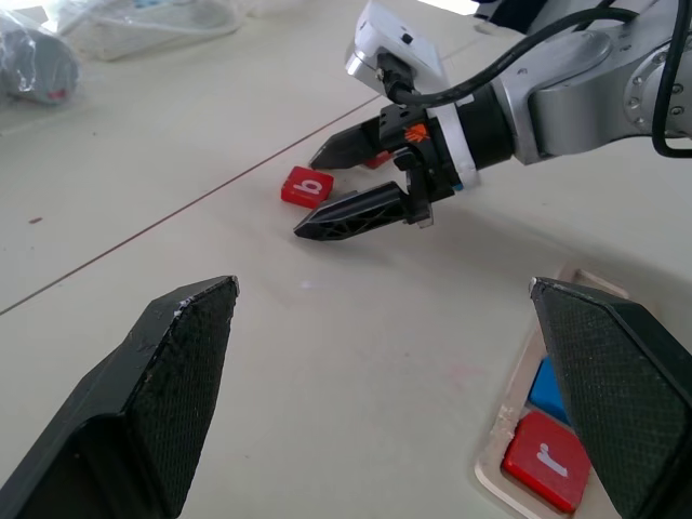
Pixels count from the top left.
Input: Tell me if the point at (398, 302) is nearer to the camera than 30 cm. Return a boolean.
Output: True
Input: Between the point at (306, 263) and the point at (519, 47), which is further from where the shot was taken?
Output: point at (306, 263)
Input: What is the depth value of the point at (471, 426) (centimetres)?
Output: 20.0
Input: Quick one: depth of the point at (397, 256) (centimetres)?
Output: 27.0
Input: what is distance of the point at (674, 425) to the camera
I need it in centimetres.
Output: 5.8
